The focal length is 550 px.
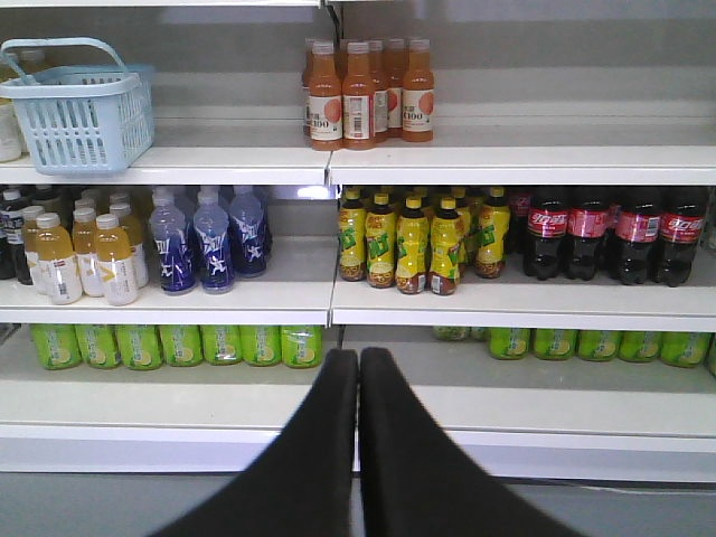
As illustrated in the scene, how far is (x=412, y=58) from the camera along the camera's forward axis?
1095mm

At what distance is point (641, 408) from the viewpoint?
3.924 ft

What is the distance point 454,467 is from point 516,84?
4.201 ft

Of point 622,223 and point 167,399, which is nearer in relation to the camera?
point 622,223

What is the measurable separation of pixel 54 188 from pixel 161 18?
43.6 cm

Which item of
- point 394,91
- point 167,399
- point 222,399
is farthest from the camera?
point 167,399

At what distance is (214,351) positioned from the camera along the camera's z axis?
1343mm

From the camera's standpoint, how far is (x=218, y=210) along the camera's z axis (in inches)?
44.16

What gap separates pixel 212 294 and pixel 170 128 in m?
0.405

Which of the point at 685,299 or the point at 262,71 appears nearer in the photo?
the point at 685,299

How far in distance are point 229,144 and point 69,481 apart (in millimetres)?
745

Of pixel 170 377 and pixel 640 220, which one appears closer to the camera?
pixel 640 220

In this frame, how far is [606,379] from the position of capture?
4.208 feet

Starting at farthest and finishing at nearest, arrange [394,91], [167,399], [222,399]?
[167,399]
[394,91]
[222,399]

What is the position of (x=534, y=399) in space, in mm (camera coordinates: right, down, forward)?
(392, 329, 1226)

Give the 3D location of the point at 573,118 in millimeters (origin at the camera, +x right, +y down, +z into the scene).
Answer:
(490, -300, 1256)

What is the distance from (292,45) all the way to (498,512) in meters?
1.276

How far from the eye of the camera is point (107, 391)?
1281 millimetres

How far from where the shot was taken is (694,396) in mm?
1231

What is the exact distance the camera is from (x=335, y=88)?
1.044 m

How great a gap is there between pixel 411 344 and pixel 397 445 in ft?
4.473

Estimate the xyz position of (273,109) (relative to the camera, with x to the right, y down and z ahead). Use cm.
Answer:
(-19.2, -32.9, 128.6)

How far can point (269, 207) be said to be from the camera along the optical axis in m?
1.402
